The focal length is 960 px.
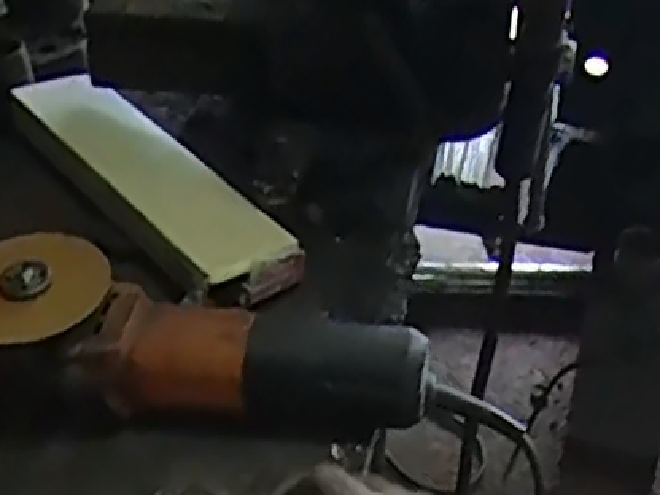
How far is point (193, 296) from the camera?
0.654m

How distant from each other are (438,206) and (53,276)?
3.797 ft

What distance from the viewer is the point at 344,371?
1.846 feet

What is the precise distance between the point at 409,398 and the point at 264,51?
29.4 centimetres

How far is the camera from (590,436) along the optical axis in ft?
5.189

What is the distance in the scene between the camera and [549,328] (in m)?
1.853

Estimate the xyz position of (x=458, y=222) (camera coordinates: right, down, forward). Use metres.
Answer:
(0.231, -0.046, 1.718)

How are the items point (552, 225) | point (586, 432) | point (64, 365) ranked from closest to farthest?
point (64, 365)
point (586, 432)
point (552, 225)

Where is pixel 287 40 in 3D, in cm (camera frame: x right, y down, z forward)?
(-3.1, -15.2, 70.7)

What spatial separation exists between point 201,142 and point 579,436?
3.308ft

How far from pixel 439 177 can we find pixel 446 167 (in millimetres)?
35

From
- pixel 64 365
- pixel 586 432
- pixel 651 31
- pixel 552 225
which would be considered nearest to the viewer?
pixel 64 365

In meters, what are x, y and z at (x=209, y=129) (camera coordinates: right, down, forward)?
(-0.103, -0.100, 0.826)

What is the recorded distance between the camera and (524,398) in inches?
68.77

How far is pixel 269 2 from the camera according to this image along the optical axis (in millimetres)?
692

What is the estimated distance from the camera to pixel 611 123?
4.830 ft

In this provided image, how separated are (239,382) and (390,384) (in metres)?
0.088

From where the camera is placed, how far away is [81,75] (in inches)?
31.98

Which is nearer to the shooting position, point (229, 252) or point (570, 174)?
point (229, 252)

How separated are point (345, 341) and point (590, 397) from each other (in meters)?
1.097

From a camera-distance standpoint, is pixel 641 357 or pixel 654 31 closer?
pixel 654 31

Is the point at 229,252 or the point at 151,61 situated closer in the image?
the point at 229,252

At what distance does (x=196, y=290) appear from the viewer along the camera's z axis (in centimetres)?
65.1
